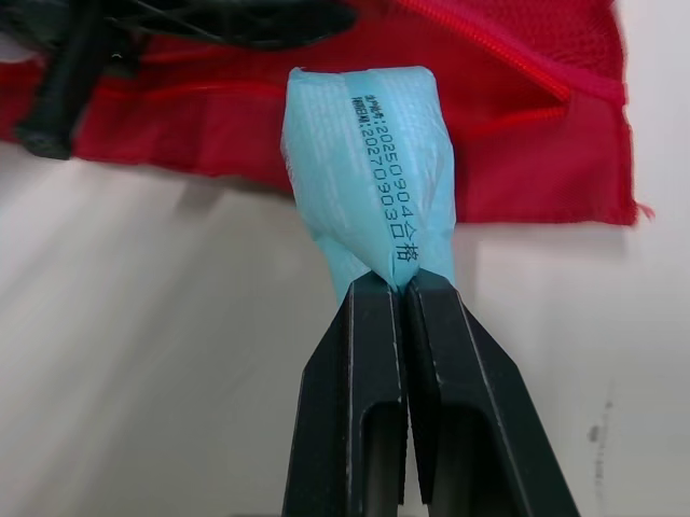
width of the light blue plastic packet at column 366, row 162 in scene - 0.043 m
